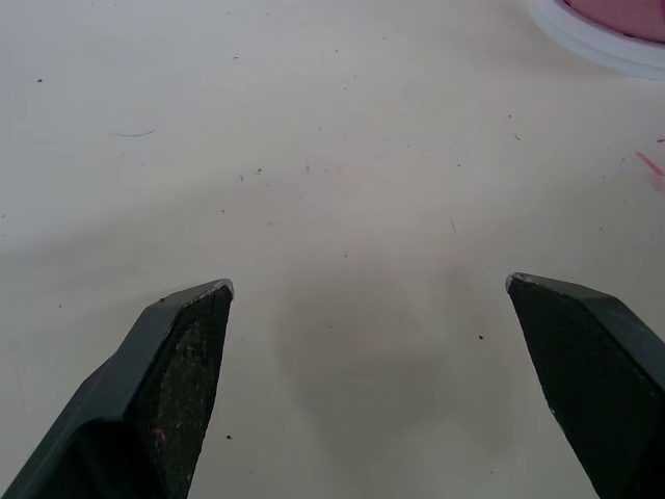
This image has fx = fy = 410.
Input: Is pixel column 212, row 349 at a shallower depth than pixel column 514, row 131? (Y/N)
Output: Y
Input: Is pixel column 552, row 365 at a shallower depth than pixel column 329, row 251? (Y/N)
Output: Y
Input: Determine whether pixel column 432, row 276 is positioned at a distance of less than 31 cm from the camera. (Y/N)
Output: Y
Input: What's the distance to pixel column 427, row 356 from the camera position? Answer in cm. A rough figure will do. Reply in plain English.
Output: Maybe 11 cm.
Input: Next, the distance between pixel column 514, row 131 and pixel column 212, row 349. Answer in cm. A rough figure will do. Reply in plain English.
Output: The distance is about 14 cm.
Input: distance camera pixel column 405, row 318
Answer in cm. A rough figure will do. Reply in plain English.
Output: The camera is 12 cm from pixel column 405, row 318.
